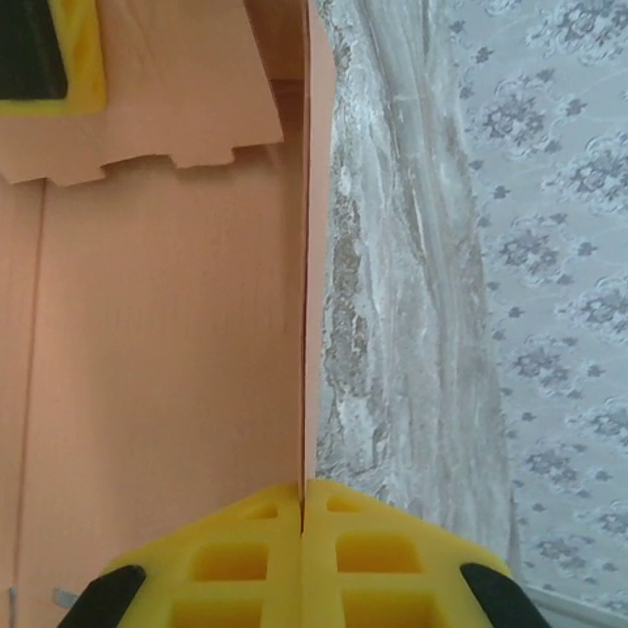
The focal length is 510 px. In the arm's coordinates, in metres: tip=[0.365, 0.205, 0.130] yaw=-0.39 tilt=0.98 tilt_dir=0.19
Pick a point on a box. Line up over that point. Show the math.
Box: pixel (97, 347)
Where the gripper would land: (76, 448)
Error right in the image ~ 0.006 m
Error up in the image ~ 0.028 m
Image right, in the arm's axes = (cos(yaw), sin(yaw)) = (cos(-0.39), sin(-0.39)) = (0.925, -0.380)
Image up, in the arm's axes = (-sin(yaw), cos(yaw)) = (0.380, 0.925)
Move = error right * image right + error up * image up = 0.006 * (0.925, -0.380) + 0.028 * (0.380, 0.925) = (0.016, 0.024) m
Target = tip + move = (0.365, 0.205) + (0.016, 0.024) = (0.381, 0.229) m
Distance to move = sqrt(0.016**2 + 0.024**2) = 0.029 m
Lined up before moving (within 0.02 m)? 0.029 >= 0.02, so no
